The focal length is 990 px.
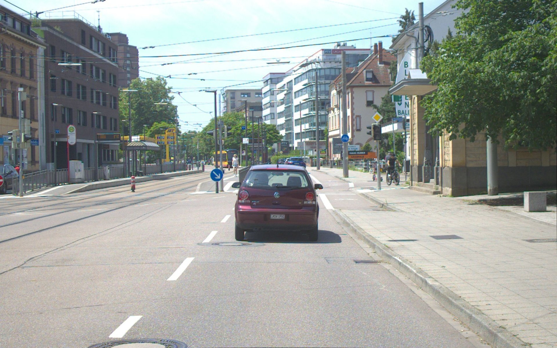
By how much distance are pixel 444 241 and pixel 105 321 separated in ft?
30.5

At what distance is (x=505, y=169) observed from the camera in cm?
3421

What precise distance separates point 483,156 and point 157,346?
28112 millimetres

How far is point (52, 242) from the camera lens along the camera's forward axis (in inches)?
775

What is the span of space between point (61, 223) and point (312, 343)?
1827cm

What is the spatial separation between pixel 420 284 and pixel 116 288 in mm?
3849

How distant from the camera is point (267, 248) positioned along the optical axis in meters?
17.5

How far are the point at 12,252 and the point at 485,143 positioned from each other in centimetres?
2142

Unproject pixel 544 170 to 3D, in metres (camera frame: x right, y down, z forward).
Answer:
(9.44, -0.01, 35.08)

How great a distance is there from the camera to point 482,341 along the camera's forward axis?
8.53 meters

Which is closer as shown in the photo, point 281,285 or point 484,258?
point 281,285

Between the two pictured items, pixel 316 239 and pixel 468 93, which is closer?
pixel 316 239

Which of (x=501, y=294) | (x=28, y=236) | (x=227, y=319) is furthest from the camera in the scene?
(x=28, y=236)

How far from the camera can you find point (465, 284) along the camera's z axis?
38.0 ft

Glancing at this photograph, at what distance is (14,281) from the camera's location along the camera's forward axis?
13.3 m

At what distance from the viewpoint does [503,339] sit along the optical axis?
812 centimetres

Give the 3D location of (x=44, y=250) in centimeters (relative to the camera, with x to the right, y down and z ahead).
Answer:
(-415, 141, 1778)

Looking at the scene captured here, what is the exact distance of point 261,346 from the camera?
8.25m

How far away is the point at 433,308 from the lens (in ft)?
34.7

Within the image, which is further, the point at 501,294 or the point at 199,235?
the point at 199,235

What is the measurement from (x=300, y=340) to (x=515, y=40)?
2148cm

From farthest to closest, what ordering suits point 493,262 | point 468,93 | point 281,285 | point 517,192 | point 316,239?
point 517,192 > point 468,93 > point 316,239 > point 493,262 > point 281,285

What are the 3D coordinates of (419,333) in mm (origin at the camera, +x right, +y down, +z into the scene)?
(1289, 1459, 8948)
